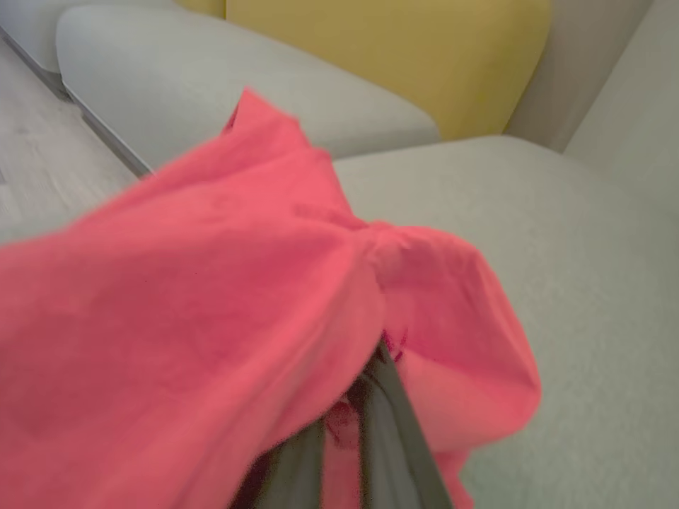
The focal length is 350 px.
<question>Find the real distance, not the image one, between the spot at column 617, row 340 and the spot at column 308, row 105. Roughly is fine.</question>
<answer>about 24 inches</answer>
<question>Camera distance of the spot at column 561, row 488? Roughly is fine.</question>
<answer>about 8 inches</answer>
<question>By what amount is the yellow cushion near column 397, row 50 deeper than the spot at column 617, row 340? Roughly is fine.</question>
<answer>about 26 inches</answer>
<question>what depth is the spot at column 583, row 75 at
Roughly is fine.</question>
<answer>about 36 inches</answer>
